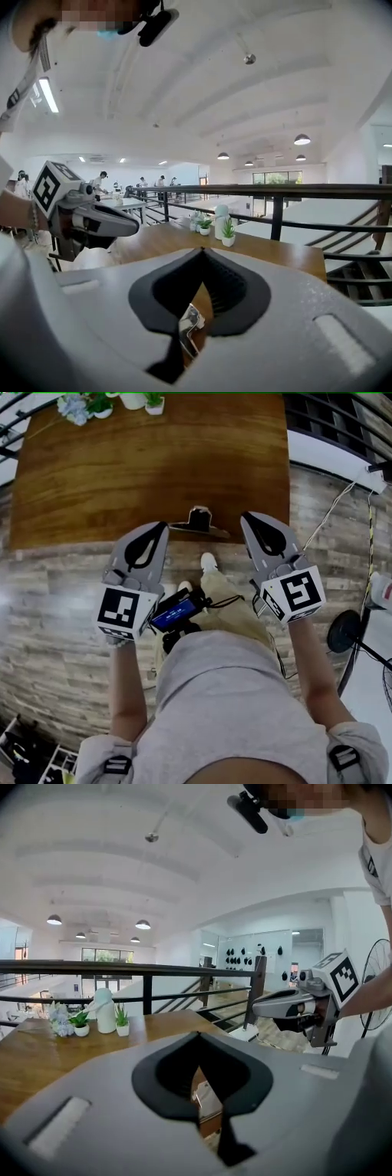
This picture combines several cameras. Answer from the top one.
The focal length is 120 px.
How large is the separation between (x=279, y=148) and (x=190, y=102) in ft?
15.26

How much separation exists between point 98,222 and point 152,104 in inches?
163.91

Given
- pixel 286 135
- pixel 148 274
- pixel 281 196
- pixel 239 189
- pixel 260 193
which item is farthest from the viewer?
pixel 286 135

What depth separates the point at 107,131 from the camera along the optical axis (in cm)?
316.6

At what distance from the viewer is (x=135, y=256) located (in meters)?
0.47

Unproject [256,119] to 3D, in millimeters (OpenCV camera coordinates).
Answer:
(2179, -2773, 3425)

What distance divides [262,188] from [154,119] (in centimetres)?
449.3

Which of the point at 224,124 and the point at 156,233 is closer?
the point at 156,233

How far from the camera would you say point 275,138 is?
13.754 ft

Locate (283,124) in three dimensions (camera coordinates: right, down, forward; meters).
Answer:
(3.232, -2.672, 3.221)

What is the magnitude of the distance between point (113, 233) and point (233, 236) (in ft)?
1.64

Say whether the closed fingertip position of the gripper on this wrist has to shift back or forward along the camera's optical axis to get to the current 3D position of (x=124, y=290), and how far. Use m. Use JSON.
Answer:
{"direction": "back", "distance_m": 0.065}

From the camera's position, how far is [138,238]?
645 millimetres

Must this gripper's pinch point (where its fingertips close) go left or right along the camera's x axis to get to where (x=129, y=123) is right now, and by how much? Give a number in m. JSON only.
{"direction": "left", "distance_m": 2.395}

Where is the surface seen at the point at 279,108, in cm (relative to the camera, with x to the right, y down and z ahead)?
(260.8, -277.5, 259.0)

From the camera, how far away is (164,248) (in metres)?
0.54

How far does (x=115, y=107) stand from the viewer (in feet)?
8.58

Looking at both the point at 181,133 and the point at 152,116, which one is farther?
the point at 181,133

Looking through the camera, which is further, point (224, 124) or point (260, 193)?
point (224, 124)

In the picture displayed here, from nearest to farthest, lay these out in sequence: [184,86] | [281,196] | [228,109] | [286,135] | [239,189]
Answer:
1. [281,196]
2. [239,189]
3. [184,86]
4. [228,109]
5. [286,135]

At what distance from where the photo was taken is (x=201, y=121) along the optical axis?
393.2 centimetres

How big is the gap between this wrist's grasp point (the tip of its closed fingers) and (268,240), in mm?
577

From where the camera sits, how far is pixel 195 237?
25.35 inches

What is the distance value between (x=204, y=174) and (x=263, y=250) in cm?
552.1

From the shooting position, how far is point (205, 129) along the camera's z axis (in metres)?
4.41

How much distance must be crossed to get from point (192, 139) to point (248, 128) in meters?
2.42

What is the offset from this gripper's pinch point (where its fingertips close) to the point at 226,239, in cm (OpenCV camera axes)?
(14.0, 15.4, 40.9)
